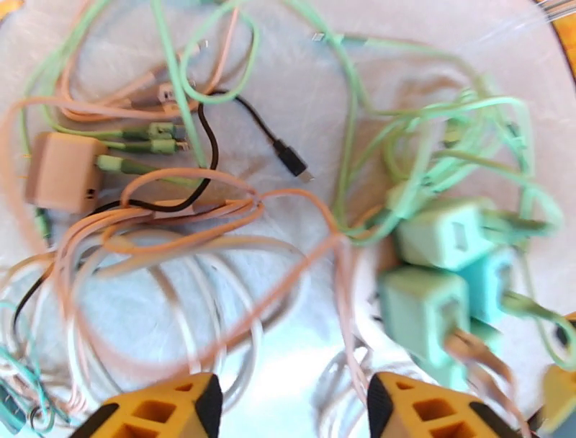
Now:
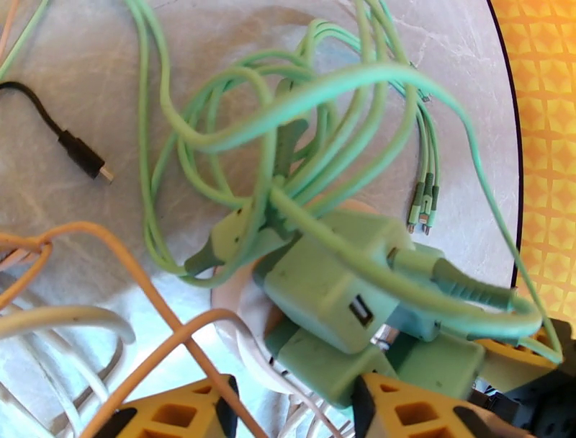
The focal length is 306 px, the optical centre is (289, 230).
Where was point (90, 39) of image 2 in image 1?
[293, 80]
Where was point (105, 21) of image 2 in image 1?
[303, 69]
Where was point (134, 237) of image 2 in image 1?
[318, 225]
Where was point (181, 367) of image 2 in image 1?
[324, 335]
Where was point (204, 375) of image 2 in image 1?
[338, 346]
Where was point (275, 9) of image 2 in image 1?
[415, 80]
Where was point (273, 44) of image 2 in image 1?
[415, 107]
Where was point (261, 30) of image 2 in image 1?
[408, 96]
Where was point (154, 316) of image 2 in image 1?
[317, 287]
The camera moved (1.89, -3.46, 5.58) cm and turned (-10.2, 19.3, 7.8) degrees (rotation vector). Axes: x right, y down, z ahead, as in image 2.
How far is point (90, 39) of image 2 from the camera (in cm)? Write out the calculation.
Match in image 1: (293, 80)
Lens distortion: too large to triangulate
Depth by eye ~ 8.2 cm
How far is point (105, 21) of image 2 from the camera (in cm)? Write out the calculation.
Match in image 1: (303, 69)
Lens distortion: too large to triangulate
Depth by eye ~ 8.3 cm
